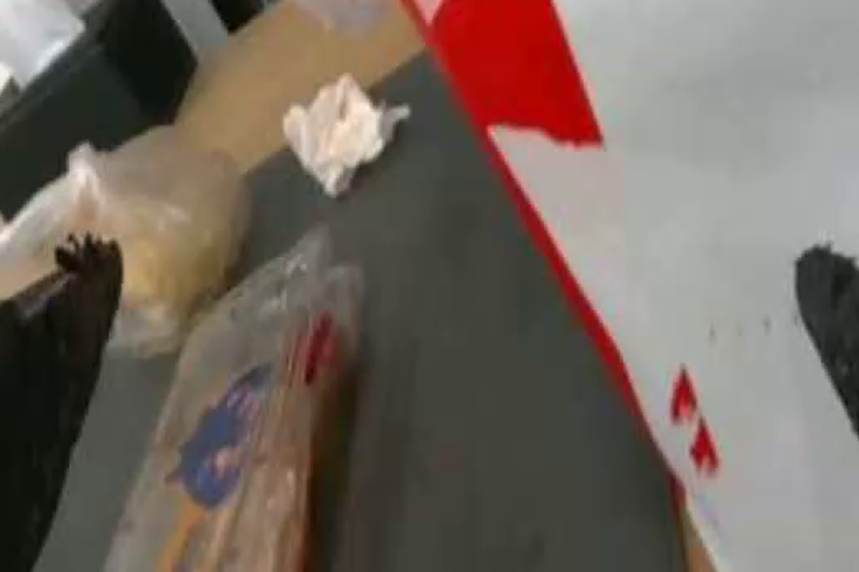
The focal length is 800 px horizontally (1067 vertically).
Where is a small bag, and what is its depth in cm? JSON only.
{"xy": [157, 229], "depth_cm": 45.4}
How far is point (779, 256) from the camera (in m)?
0.139
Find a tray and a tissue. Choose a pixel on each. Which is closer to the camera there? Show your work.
Tray: at (518, 534), depth ≈ 27.4 cm
Tissue: at (340, 131), depth ≈ 48.8 cm
Depths: 27.4 < 48.8
Closer: tray
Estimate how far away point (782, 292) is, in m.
0.141
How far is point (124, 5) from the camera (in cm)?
76.3
